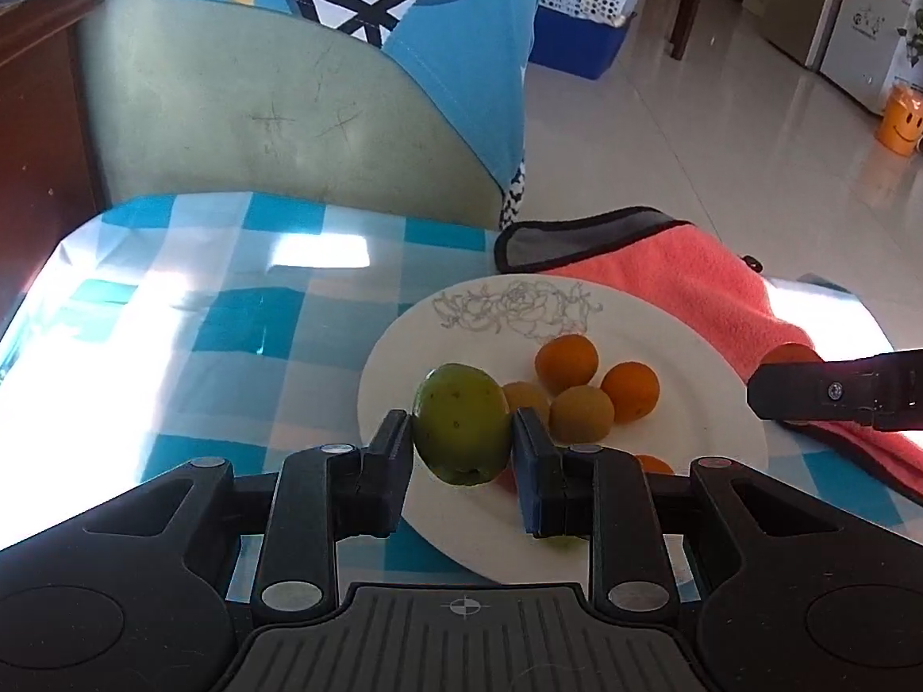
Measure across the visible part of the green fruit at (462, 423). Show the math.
True span ≈ 3.1 cm
Edges: (462, 364), (462, 485)
Span in the image = 485 − 364 = 121 px
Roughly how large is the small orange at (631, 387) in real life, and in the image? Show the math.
True span ≈ 2.8 cm
Edges: (621, 363), (644, 416)
Span in the image = √((644 − 621)² + (416 − 363)²) = 58 px
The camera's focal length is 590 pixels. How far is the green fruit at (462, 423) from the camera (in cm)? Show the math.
Distance = focal length × true span / span in the image = 590 × 3.1 / 121 = 15.1 cm
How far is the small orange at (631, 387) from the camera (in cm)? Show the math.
Distance = focal length × true span / span in the image = 590 × 2.8 / 58 = 28.5 cm
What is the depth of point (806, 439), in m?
0.293
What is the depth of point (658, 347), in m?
0.326
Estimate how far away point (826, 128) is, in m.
1.884
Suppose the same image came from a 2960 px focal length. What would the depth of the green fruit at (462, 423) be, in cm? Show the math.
Distance = focal length × true span / span in the image = 2960 × 3.1 / 121 = 75.8 cm
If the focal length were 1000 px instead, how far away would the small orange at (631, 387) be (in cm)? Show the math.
Distance = focal length × true span / span in the image = 1000 × 2.8 / 58 = 48.3 cm
